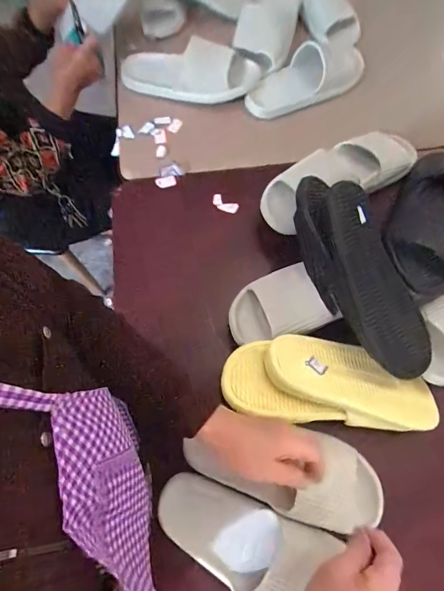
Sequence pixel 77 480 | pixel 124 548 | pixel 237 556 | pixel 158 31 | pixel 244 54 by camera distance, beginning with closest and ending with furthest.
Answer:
1. pixel 77 480
2. pixel 124 548
3. pixel 237 556
4. pixel 244 54
5. pixel 158 31

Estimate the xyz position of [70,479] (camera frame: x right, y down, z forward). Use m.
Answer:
(-0.095, 0.116, 0.226)

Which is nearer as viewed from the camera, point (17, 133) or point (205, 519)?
point (205, 519)

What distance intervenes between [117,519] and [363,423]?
34.8 cm

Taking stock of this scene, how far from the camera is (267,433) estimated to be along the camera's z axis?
36.7cm

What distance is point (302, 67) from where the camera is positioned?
28.89 inches

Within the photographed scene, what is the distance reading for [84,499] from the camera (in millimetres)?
235

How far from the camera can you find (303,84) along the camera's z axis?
72.3cm

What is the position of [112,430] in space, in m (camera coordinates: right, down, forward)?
(-0.085, 0.105, 0.279)

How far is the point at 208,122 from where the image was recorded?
0.755 m

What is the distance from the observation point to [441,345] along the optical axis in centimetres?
49.3

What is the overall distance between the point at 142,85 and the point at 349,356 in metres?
0.635

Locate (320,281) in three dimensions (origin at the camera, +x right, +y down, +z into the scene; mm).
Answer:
(154, -21, 566)

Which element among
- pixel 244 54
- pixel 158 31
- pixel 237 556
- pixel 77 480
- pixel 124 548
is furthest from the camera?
pixel 158 31

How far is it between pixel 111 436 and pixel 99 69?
69.7 centimetres

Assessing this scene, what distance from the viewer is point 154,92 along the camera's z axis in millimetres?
734

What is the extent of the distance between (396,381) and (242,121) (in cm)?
58.7

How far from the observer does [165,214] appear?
0.744 meters

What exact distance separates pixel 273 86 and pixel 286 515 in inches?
28.76

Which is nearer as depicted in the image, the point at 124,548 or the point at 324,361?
the point at 124,548

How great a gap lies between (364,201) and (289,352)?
229 millimetres

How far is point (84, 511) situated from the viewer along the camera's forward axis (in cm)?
23.2

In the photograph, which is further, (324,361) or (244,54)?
(244,54)
